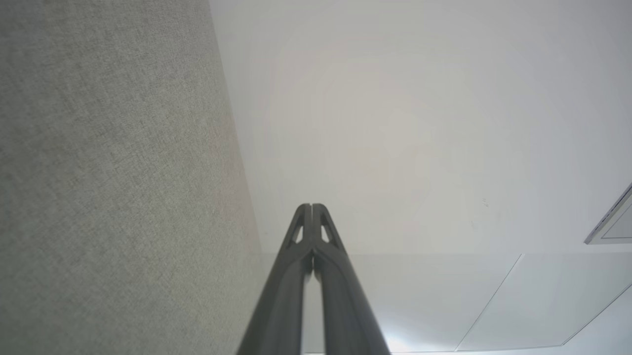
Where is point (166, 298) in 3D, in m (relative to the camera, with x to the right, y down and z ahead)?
(-0.121, 0.107, 0.194)

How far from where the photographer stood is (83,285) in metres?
0.13

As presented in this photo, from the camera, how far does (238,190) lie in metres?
0.37

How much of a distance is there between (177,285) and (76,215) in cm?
11.4

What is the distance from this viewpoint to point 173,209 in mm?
204

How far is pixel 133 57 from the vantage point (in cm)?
16.6

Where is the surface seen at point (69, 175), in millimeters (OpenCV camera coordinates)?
(-127, 3, 121)

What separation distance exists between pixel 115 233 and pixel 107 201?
0.02 m

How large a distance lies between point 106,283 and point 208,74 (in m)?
0.23

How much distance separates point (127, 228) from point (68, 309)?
51 millimetres

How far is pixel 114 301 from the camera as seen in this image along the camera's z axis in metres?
0.15

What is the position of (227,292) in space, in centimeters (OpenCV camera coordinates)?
(-11.4, 16.3, 31.5)

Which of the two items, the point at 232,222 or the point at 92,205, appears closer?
the point at 92,205

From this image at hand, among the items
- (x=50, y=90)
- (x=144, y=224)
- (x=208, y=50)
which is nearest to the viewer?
(x=50, y=90)

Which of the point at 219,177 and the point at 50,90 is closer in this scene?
the point at 50,90

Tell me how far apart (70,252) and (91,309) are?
38 millimetres

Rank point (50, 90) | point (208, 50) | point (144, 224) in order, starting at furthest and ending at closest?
point (208, 50)
point (144, 224)
point (50, 90)

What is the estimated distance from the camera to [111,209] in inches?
5.72

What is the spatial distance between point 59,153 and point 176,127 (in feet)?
0.33

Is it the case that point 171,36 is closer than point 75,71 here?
No

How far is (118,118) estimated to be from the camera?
5.99 inches

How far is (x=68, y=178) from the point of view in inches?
4.75

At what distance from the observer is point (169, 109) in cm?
20.4
